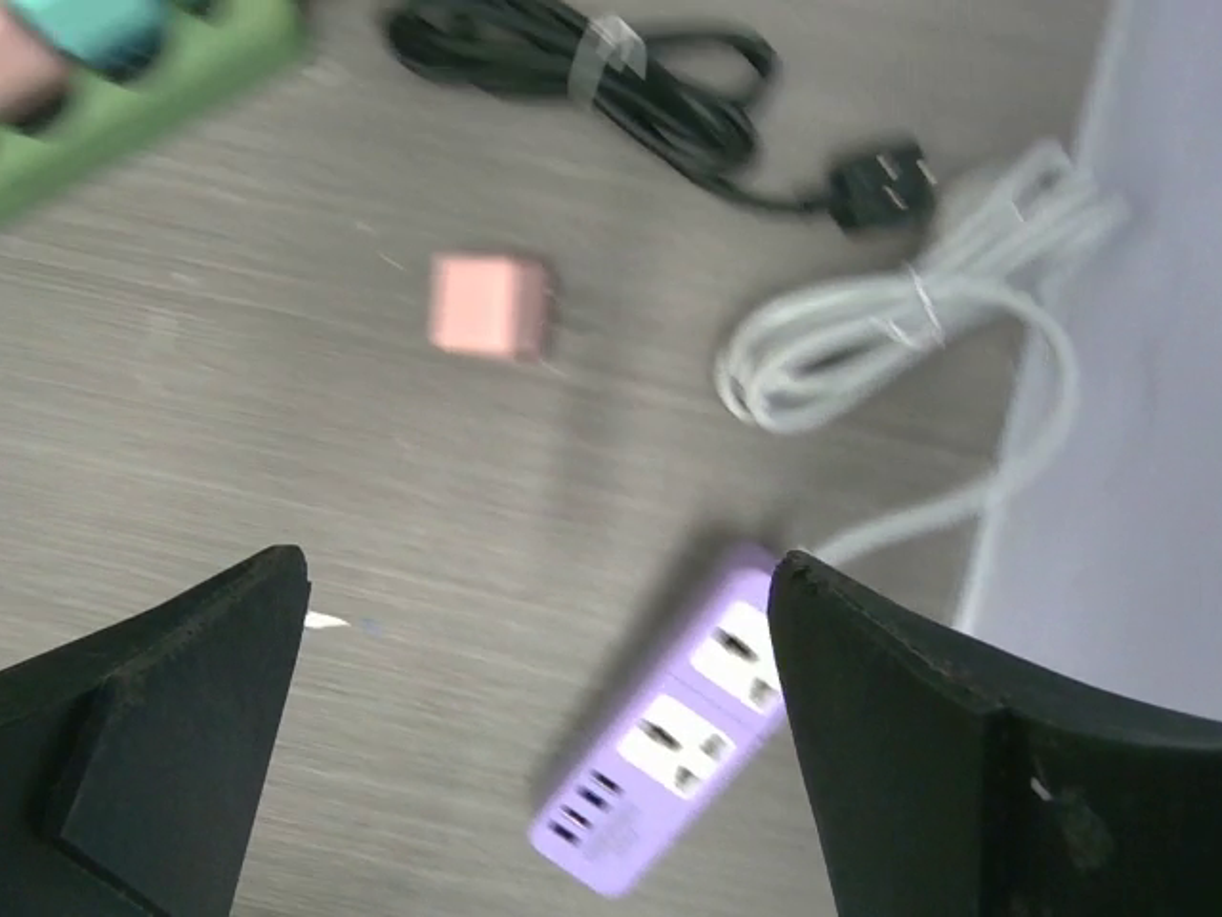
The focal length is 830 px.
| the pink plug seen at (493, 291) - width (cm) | 4.8 |
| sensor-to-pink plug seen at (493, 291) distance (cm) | 34.0 |
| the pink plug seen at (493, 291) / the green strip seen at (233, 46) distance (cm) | 14.7 |
